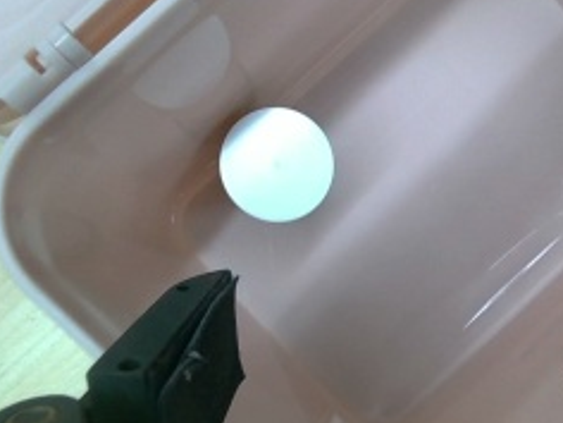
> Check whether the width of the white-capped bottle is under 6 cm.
Yes.
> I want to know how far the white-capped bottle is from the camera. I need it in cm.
18.0 cm.
